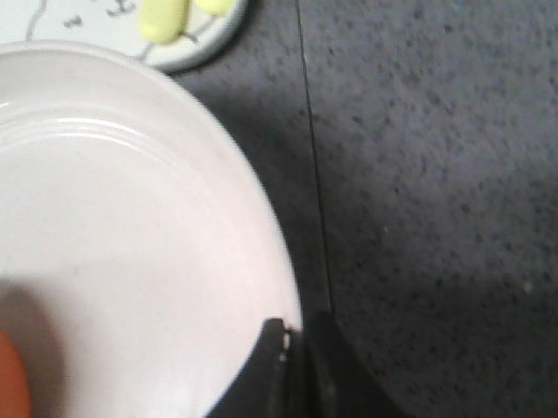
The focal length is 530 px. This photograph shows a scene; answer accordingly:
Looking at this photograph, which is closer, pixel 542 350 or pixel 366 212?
pixel 542 350

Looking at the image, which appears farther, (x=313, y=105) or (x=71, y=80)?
(x=313, y=105)

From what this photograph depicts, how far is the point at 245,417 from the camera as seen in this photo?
0.075 m

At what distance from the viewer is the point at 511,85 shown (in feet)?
0.626

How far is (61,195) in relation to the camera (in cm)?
16.7

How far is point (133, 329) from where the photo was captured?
15.2cm

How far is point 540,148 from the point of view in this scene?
0.594ft

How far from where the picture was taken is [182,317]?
0.148 meters

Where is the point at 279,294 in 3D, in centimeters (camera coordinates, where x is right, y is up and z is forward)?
(0.0, -2.1, 12.6)

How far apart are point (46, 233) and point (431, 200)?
0.128m

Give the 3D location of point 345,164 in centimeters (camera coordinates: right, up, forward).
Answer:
(2.6, 1.7, 20.3)

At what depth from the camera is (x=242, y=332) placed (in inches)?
5.51

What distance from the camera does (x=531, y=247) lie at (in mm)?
173

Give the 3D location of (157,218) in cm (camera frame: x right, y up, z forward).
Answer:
(-3.5, -0.3, 15.6)

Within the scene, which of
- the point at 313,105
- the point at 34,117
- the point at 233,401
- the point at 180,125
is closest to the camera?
the point at 233,401

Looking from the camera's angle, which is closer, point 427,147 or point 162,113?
point 162,113

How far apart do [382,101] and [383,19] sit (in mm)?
37

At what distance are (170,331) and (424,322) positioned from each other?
0.276 ft

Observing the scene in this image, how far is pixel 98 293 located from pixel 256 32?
0.138m

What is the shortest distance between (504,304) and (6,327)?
15.5 centimetres

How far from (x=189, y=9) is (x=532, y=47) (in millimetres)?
149

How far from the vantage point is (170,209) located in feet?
0.509

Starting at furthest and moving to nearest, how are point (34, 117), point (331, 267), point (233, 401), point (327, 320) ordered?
point (331, 267) → point (34, 117) → point (327, 320) → point (233, 401)
